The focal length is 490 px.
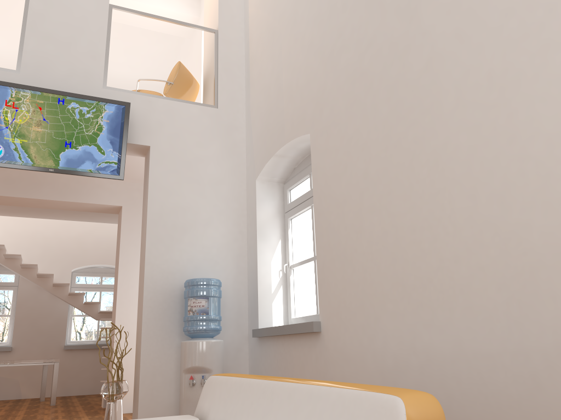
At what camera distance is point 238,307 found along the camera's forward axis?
207 inches

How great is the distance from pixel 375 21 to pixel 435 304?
2.05 meters

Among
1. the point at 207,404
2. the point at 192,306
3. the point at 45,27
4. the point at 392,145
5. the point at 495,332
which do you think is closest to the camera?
the point at 495,332

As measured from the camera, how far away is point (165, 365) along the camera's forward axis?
481 centimetres

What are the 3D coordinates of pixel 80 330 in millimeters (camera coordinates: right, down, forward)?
(-5048, 3046, 12249)

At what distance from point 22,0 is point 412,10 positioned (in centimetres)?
430

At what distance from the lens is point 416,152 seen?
2939mm

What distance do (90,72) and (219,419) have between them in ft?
13.5

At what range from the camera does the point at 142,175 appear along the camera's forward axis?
735 centimetres

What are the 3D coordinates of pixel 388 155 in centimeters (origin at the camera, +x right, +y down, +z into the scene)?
(71, -36, 320)

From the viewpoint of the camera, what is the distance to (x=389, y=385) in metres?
2.99

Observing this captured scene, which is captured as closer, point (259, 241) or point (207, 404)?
point (207, 404)

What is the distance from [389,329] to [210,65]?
4157 millimetres

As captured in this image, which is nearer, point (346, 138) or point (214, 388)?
point (214, 388)

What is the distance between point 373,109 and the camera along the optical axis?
3.40m

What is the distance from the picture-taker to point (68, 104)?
15.9 feet

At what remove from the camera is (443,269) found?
8.69 ft

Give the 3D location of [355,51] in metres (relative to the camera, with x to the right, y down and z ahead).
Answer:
(0.57, -1.21, 3.69)

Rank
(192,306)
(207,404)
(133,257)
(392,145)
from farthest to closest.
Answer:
(133,257) → (192,306) → (392,145) → (207,404)

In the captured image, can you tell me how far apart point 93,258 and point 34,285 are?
1295 millimetres

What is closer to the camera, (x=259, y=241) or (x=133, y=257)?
(x=259, y=241)

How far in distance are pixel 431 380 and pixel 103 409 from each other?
6212 millimetres

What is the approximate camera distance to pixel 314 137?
165 inches
